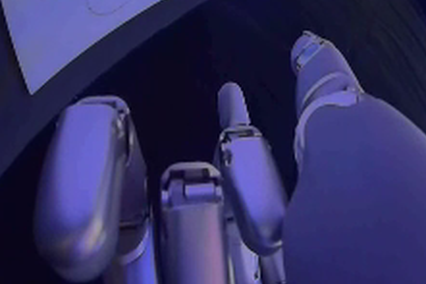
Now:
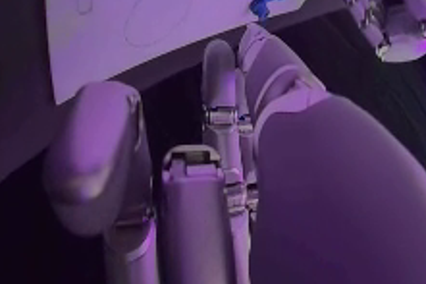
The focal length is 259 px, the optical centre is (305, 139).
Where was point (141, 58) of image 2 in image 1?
[110, 27]
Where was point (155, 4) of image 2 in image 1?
out of view
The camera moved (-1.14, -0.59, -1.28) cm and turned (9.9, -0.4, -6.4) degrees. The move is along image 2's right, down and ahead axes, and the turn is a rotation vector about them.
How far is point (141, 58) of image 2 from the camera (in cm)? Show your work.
In image 1: (110, 27)
Lens distortion: too large to triangulate
Estimated depth ≈ 21.7 cm
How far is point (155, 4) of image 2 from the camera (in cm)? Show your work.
In image 1: out of view, so can't triangulate
Estimated depth ≈ 17.8 cm
